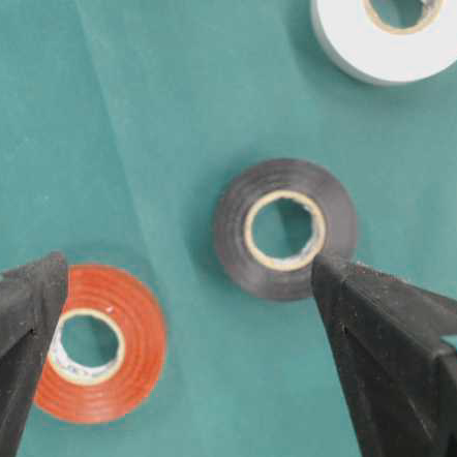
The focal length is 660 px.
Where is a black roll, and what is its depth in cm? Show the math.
Position in the image: (270, 278)
Endpoints: (231, 277), (334, 176)
Span in the image = √((334 − 231)² + (277 − 176)²) = 144 px
True span ≈ 6.7 cm
Distance = focal length × true span ÷ span in the image = 660 × 6.7 ÷ 144 = 30.7 cm
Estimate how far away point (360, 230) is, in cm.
32.3
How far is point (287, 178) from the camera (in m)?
0.30
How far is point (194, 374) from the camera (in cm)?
33.1
